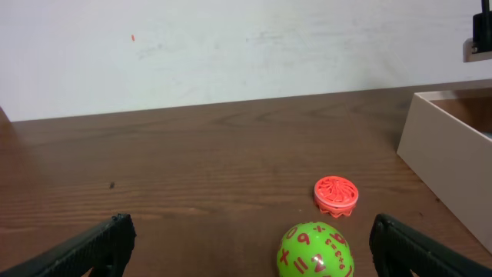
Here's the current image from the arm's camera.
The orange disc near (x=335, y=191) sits 30.4 cm from the camera.
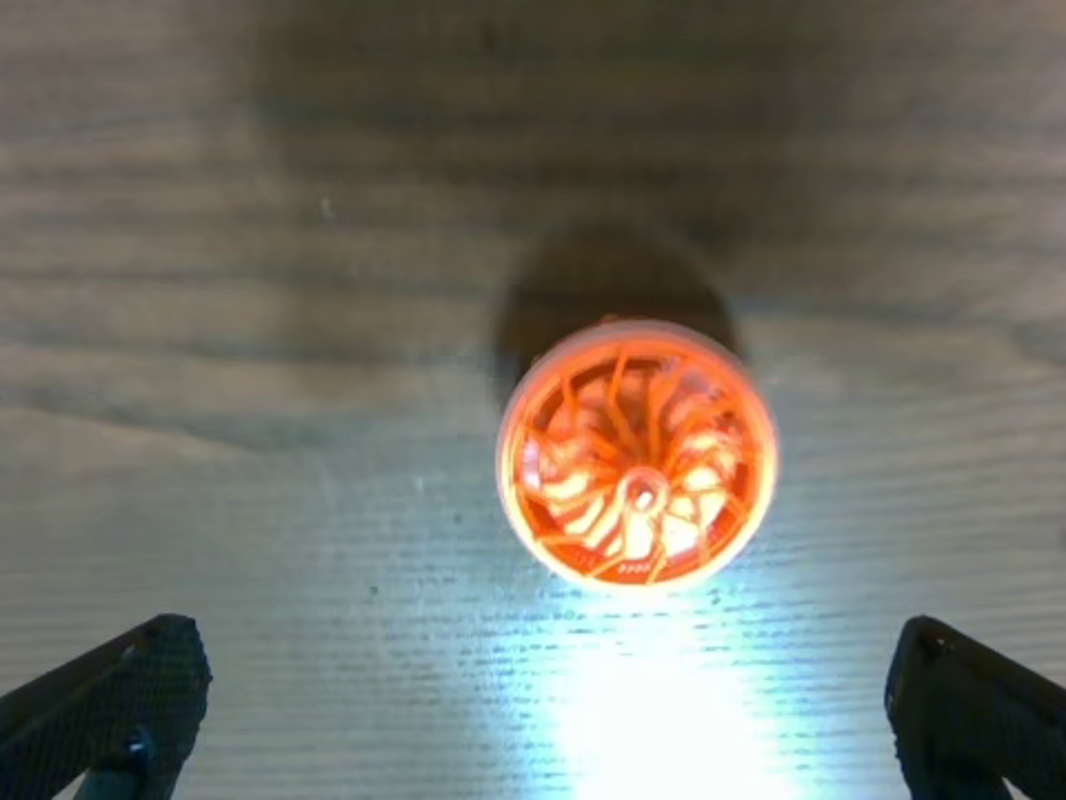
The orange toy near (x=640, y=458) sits 12.9 cm from the camera.
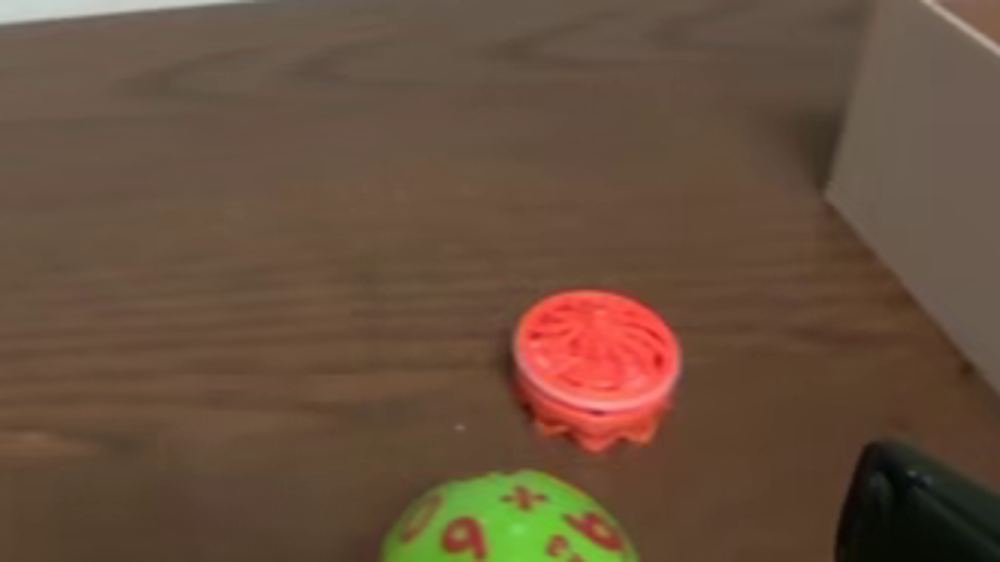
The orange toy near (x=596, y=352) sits 31.3 cm from the camera.
